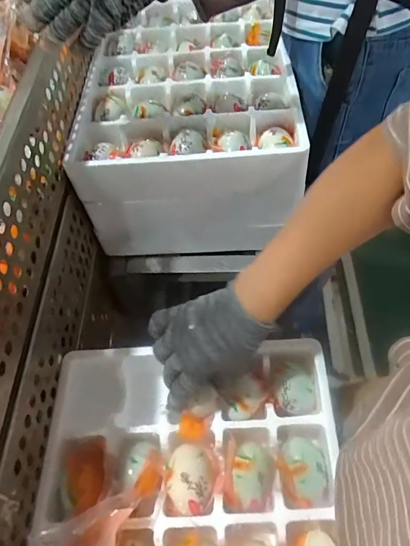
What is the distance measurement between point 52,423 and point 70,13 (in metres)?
0.421

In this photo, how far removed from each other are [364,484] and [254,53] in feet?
1.931

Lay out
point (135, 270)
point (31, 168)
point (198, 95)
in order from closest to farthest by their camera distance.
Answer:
1. point (31, 168)
2. point (198, 95)
3. point (135, 270)

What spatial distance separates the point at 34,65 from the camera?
44.2cm

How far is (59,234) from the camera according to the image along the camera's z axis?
19.93 inches

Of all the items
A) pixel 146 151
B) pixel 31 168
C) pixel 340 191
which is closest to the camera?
pixel 340 191

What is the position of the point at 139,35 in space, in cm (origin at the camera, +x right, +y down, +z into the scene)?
(-10.8, -39.2, 66.7)

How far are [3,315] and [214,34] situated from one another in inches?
21.32

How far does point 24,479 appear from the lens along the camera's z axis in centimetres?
40.2

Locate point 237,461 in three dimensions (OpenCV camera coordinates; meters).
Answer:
(0.034, 0.190, 0.428)

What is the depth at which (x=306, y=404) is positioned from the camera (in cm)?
45.5

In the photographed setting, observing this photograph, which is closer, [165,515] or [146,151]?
[165,515]

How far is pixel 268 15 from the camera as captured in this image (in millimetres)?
663

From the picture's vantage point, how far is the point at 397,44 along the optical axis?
19.13 inches

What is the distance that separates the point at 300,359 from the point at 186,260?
0.804ft

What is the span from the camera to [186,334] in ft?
1.348

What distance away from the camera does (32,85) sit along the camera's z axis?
442 mm

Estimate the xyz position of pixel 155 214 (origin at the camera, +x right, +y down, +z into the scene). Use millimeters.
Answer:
(-67, -80, 565)

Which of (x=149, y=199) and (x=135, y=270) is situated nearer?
(x=149, y=199)

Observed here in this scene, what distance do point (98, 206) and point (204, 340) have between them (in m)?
0.252

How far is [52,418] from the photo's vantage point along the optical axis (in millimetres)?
464

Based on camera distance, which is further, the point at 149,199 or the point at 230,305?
the point at 149,199

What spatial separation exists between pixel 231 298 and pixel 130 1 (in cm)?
30.8
